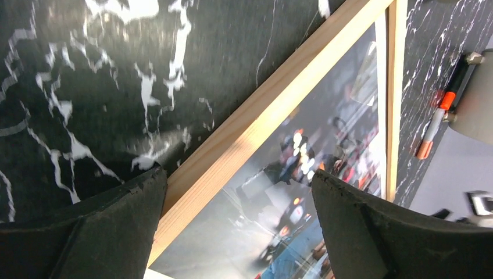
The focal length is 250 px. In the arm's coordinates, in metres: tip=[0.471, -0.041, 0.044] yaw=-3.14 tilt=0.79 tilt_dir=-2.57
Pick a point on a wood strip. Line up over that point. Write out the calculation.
Wood strip: at (200, 176)
Going straight down, the gripper lands at: (229, 165)
Offset right in the picture ≈ -0.020 m
Offset up in the picture ≈ 0.000 m
Picture right, in the arm's axes = (cos(yaw), sin(yaw)) = (cos(-3.14), sin(-3.14)) = (-1.000, -0.002)
Picture up, in the arm's axes = (-sin(yaw), cos(yaw)) = (0.002, -1.000)
Move = offset right · picture right + offset up · picture up = -0.020 · (-1.000, -0.002) + 0.000 · (0.002, -1.000) = (0.020, 0.000) m
Goal = tip + move = (0.471, -0.041) + (0.020, 0.000) = (0.491, -0.041) m
Length of the move = √(0.020² + 0.000²) = 0.02000 m
Lined up already (within 0.02 m)? 0.02000 ≥ 0.02, so no
